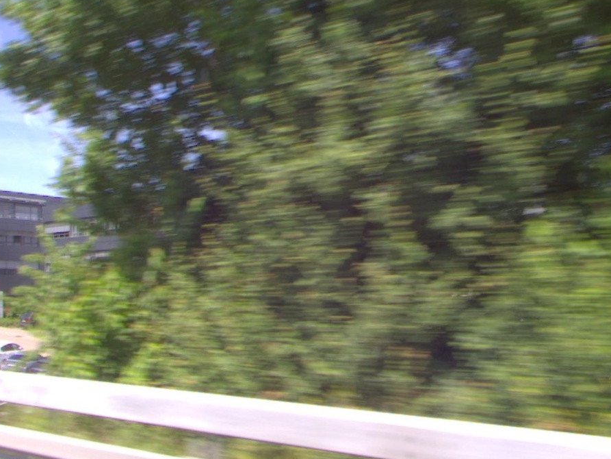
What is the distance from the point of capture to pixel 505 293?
19.8ft

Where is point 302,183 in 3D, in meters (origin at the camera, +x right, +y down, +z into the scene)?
(-0.03, -0.42, 6.51)

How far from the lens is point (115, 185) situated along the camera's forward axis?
1135 centimetres

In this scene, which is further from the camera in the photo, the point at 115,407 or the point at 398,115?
the point at 115,407

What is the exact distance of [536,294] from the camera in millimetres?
6183

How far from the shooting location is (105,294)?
8944 millimetres

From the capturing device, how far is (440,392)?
229 inches

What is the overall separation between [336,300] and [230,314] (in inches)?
57.4

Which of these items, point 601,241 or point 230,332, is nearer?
point 601,241

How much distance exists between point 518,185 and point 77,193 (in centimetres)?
817

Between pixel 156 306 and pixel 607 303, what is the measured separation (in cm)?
560

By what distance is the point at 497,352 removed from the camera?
17.9 ft

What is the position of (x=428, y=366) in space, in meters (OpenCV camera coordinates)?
(1.11, 1.19, 5.95)

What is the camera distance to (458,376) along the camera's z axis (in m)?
6.04

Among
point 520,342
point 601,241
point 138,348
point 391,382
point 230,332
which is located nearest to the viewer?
point 520,342

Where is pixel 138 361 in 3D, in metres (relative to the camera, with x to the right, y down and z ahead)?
(-2.10, 1.61, 8.47)

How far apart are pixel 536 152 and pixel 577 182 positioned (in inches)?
24.2

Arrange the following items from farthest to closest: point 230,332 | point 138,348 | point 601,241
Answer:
1. point 138,348
2. point 230,332
3. point 601,241

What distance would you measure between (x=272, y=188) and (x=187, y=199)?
8.85 ft

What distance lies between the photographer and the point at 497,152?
5.23 metres

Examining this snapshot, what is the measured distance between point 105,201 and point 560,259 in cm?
818

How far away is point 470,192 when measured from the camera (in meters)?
6.27

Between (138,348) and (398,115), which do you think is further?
(138,348)
